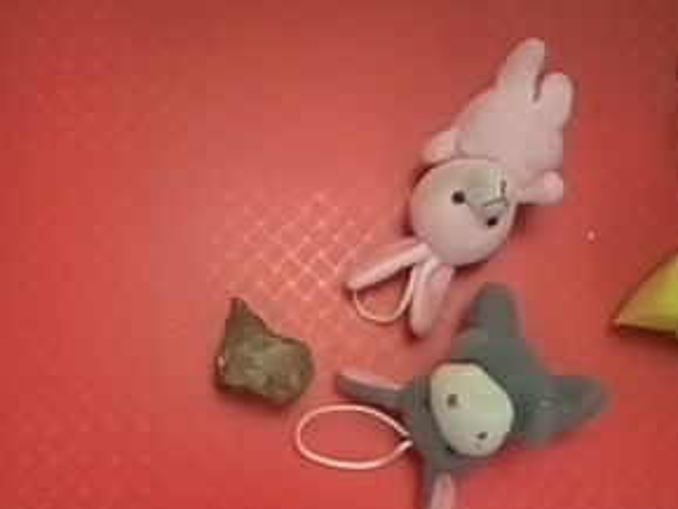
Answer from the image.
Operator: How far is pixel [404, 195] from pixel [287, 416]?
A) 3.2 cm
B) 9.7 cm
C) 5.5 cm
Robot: B
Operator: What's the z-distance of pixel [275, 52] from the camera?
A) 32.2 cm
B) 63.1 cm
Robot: A
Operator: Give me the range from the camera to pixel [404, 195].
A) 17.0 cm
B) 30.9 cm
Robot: B
